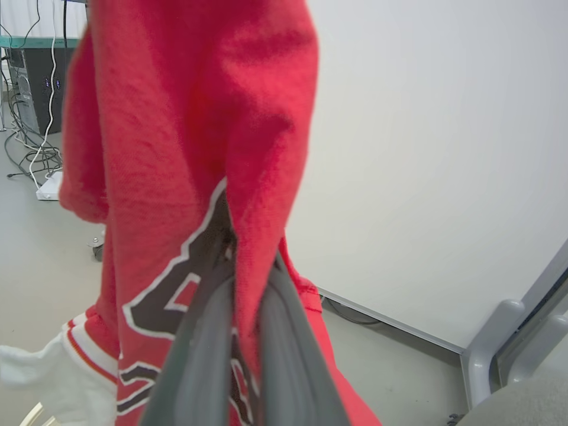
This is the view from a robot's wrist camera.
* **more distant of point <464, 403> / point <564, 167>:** point <464, 403>
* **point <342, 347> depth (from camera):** 28.2 inches
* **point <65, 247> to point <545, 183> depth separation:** 12.0 inches
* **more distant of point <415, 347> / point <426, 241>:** point <415, 347>
